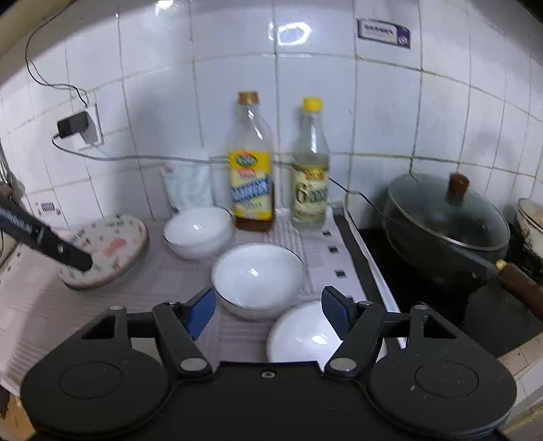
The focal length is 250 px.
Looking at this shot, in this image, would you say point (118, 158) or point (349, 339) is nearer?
point (349, 339)

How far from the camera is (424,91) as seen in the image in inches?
15.66

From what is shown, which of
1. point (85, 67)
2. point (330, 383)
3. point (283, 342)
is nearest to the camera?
point (330, 383)

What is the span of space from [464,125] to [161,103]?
2.237ft

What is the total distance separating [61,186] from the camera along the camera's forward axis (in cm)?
49.4

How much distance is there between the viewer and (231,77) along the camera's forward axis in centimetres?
39.6

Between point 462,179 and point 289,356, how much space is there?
0.384m

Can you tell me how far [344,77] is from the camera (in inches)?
15.63

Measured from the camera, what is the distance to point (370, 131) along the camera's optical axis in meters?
0.459

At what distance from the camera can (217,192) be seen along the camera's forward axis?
53.0 centimetres

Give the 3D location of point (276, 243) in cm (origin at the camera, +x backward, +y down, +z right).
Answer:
(-46.7, 1.6, 1.2)

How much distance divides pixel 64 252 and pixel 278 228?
0.407 m

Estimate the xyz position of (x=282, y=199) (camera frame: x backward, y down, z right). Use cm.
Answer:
(-54.7, -7.7, 2.9)

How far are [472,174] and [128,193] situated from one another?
88.1 cm

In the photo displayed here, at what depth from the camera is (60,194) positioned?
507mm

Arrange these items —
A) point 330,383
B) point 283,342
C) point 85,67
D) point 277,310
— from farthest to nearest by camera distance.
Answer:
1. point 85,67
2. point 277,310
3. point 283,342
4. point 330,383

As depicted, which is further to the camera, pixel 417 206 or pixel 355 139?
pixel 355 139

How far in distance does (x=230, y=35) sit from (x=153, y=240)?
43.2cm

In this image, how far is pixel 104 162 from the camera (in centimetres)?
47.3

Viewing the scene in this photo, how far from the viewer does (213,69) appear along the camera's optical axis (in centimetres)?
38.4

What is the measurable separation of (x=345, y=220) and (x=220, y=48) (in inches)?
16.87

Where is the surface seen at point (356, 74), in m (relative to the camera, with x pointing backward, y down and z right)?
(-0.391, -0.307, 0.167)

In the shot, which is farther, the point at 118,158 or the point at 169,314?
the point at 118,158
